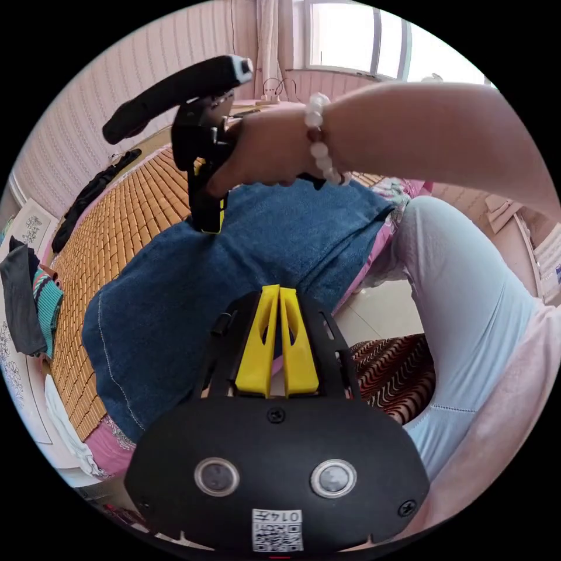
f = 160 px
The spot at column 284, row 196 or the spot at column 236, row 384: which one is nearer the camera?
the spot at column 236, row 384
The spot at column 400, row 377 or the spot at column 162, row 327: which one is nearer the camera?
the spot at column 162, row 327
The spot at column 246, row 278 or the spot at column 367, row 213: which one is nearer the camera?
the spot at column 246, row 278
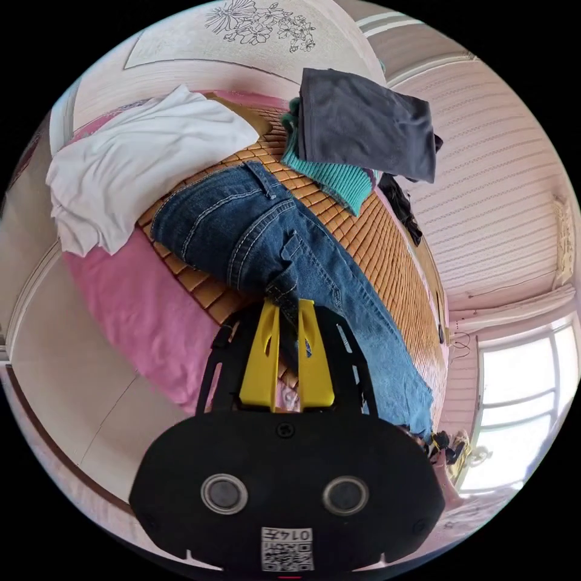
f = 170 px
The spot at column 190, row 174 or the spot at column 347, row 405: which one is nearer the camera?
the spot at column 347, row 405
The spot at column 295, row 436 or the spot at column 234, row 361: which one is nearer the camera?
the spot at column 295, row 436
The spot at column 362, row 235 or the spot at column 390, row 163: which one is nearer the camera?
the spot at column 390, row 163
